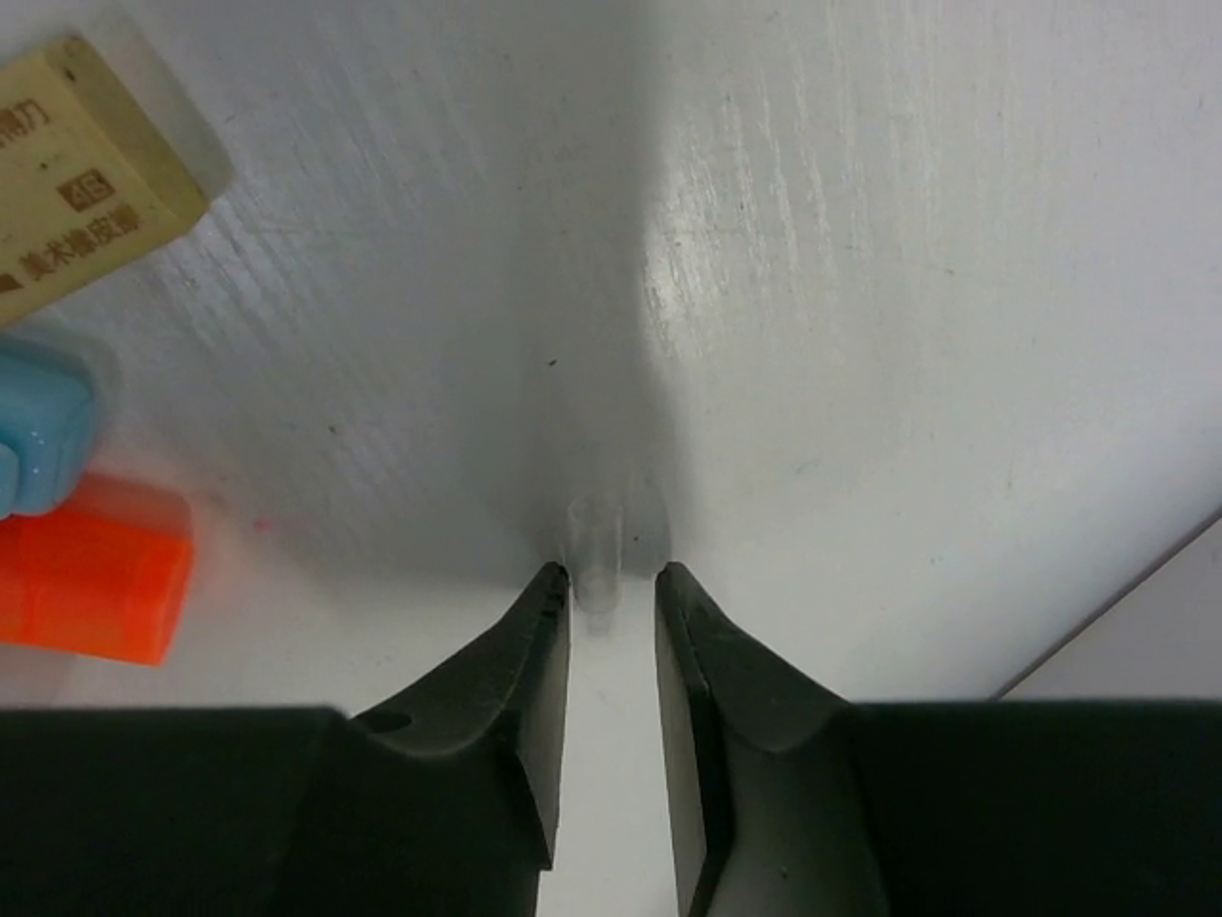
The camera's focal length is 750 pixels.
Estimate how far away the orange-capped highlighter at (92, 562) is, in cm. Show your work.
Real size ≈ 2.9 cm
Endpoints: (79, 651), (106, 478)
Size in pixels = sqrt((106 - 79)^2 + (651 - 478)^2) = 175 px
Depth = focal length * real size / size in pixels = 750 * 2.9 / 175 = 12.4 cm
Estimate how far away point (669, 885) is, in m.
0.238
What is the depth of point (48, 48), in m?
0.079
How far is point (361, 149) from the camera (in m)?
0.096
